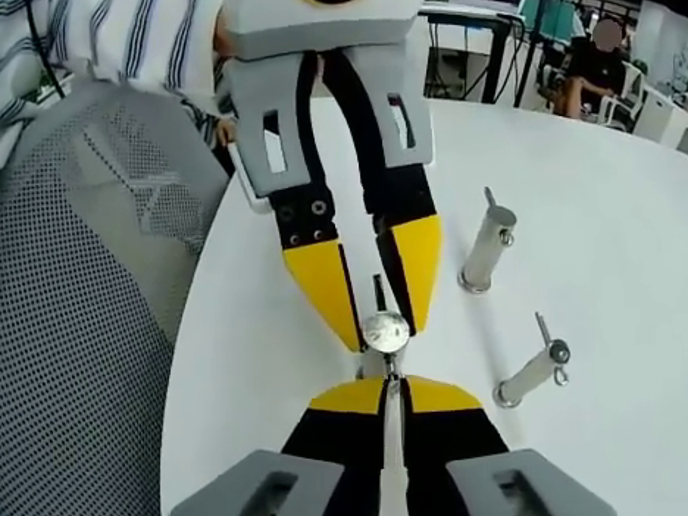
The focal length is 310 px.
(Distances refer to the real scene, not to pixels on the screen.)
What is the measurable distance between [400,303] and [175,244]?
0.703 feet

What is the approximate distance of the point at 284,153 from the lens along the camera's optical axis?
0.11m

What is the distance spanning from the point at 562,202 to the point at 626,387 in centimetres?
21.7

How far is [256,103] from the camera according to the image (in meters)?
0.11

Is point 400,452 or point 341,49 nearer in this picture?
point 341,49

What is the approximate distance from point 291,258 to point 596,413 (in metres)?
0.21

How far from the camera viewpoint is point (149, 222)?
0.22 metres

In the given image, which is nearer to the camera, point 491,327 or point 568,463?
point 568,463

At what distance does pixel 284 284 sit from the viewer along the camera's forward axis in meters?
0.22

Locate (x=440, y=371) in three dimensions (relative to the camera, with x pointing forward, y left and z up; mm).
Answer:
(171, -56, -68)

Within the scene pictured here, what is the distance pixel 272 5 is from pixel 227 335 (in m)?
0.18

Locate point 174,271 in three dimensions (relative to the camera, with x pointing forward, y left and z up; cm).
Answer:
(24.3, 14.8, -1.3)

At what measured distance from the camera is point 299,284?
0.11m

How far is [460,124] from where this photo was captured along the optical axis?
0.40 metres

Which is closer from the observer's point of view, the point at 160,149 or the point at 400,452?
the point at 400,452

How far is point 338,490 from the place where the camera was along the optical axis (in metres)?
0.05

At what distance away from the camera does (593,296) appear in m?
0.20

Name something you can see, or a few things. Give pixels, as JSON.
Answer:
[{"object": "thin cotter", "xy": [388, 371]}]
